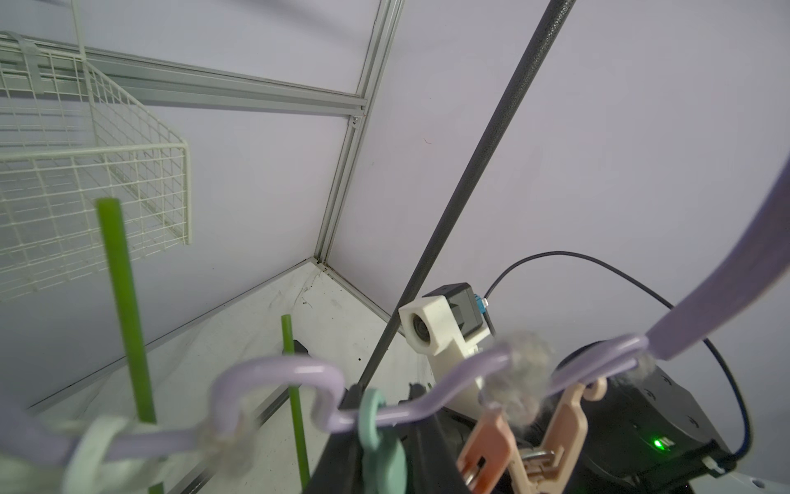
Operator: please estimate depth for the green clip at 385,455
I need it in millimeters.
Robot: 73 millimeters.
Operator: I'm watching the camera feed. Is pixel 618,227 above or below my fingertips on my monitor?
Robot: In the image, pixel 618,227 is above the fingertips.
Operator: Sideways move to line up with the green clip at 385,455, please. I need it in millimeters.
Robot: Left by 1 millimeter.
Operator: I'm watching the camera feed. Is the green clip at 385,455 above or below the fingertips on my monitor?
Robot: In the image, the green clip at 385,455 is below the fingertips.
